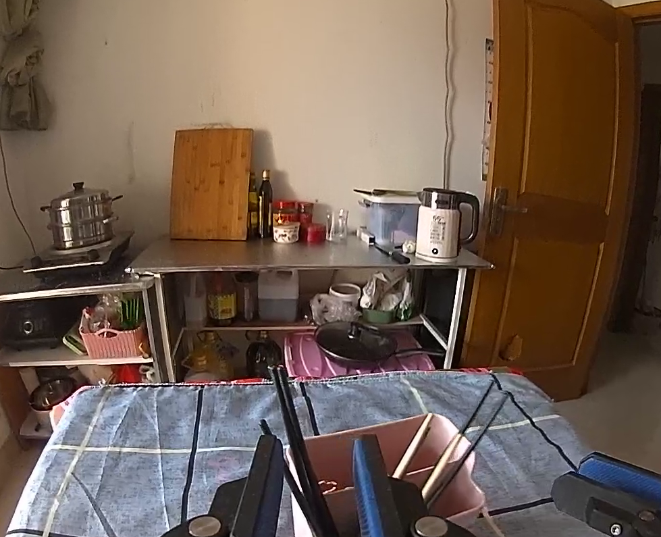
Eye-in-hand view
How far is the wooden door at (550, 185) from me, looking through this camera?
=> approximately 4.8 feet
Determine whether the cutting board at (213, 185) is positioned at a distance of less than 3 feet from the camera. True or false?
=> false
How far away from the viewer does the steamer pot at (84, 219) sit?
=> approximately 4.1 feet
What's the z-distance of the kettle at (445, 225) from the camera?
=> approximately 4.3 feet
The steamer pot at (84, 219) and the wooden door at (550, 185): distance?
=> approximately 5.6 feet
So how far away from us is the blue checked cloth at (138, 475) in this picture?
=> approximately 1.4 feet
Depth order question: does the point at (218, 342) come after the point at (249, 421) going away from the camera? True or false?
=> true
